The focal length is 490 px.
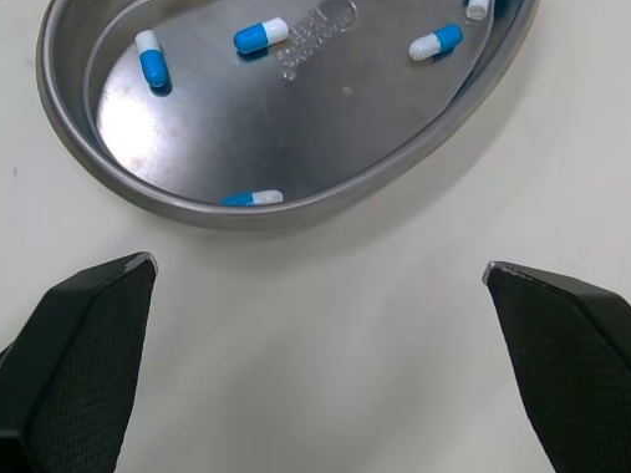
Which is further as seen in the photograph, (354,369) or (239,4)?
(239,4)

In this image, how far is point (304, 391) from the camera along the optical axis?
0.142 metres

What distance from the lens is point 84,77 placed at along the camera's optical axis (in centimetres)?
15.3

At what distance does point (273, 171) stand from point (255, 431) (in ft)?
0.263

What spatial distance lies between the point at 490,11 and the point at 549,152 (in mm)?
56

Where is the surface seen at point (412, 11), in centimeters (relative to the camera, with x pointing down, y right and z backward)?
(-8.6, 3.7, -18.7)

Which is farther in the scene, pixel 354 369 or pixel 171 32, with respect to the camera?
pixel 171 32

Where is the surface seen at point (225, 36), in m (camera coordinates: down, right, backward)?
(-0.073, -0.033, -0.175)

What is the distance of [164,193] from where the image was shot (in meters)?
0.128

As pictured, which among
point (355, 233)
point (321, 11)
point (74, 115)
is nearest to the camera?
point (74, 115)

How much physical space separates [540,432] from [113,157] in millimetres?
137

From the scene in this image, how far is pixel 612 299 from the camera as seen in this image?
76 millimetres

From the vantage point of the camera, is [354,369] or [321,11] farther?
[321,11]

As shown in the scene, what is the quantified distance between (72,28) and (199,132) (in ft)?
0.163

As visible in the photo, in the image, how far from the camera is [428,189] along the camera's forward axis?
0.166m

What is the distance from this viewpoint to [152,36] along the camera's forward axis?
162 millimetres

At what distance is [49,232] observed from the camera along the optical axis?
15.1 cm

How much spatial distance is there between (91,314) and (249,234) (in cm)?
9.1

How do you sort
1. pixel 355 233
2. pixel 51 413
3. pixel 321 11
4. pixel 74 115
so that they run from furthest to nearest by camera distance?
pixel 321 11, pixel 355 233, pixel 74 115, pixel 51 413

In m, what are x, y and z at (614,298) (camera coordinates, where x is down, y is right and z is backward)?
(0.009, 0.046, -0.076)

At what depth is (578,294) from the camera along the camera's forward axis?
0.253 feet

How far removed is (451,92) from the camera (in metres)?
0.178

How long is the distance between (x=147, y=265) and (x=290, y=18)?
0.401ft
